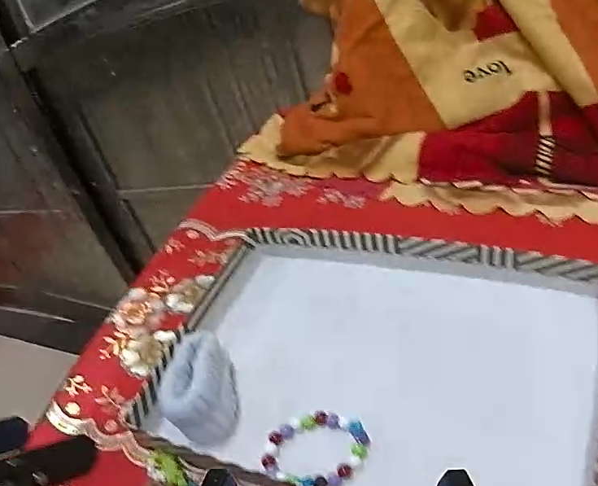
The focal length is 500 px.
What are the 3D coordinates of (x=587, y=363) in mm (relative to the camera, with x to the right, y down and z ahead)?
(212, 80, 317)

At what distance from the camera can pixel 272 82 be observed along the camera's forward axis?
0.909 m

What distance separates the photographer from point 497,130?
0.544 metres

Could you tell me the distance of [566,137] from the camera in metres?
0.513

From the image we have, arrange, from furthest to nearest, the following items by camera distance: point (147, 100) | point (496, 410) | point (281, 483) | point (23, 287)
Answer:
point (23, 287) → point (147, 100) → point (496, 410) → point (281, 483)

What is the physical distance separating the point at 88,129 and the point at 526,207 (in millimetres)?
1070

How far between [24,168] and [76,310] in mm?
748

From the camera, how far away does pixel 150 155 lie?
1.167 metres

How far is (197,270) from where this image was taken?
1.742 ft

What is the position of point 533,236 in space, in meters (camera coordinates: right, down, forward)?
(0.220, -0.014, 0.441)

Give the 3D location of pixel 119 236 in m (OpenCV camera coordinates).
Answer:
(-0.527, -0.036, 1.419)

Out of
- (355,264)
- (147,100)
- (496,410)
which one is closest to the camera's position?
(496,410)

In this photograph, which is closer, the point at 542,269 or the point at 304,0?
the point at 542,269

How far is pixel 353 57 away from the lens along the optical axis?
1.996ft

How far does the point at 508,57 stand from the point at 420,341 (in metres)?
0.385

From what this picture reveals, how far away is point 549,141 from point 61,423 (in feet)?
1.919

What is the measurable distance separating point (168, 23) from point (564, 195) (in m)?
0.769

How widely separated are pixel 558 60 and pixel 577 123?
3.04 inches

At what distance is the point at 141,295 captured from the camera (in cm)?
50.9

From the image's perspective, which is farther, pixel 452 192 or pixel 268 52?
pixel 268 52

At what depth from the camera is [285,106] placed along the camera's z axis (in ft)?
3.067

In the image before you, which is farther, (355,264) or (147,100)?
(147,100)

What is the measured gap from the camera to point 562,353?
33.1 centimetres
